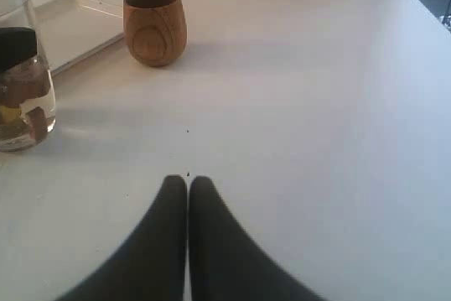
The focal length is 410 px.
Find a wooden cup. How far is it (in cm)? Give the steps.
Pixel: (153, 14)
Opposite edges: (124, 27), (185, 27)
Size in pixels = 185 - 124 = 61 px
True size ≈ 6.8 cm
Depth = focal length * true size / size in pixels = 410 * 6.8 / 61 = 45.7 cm
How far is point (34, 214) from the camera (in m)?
0.312
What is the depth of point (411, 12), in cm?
56.1
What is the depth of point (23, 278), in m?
0.268
